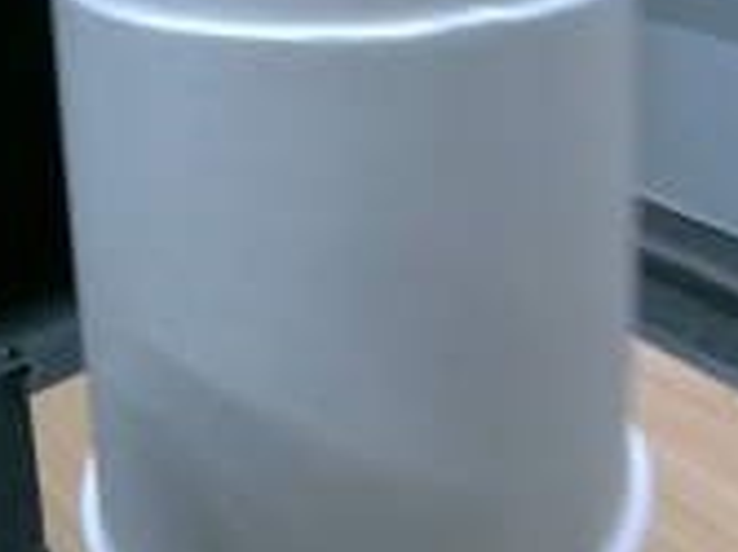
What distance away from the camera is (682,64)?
167.6 centimetres

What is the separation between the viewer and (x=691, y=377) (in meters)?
0.563

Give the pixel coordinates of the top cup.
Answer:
(351, 271)

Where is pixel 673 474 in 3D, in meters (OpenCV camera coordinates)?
(0.159, 0.104, 0.495)

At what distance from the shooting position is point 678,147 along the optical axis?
173.9 centimetres

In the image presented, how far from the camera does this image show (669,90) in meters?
1.713

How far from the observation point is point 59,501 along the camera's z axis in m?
0.493

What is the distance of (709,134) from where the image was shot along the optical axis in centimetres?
168.6

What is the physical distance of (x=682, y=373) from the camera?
0.569m

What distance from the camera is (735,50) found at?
159.9 cm
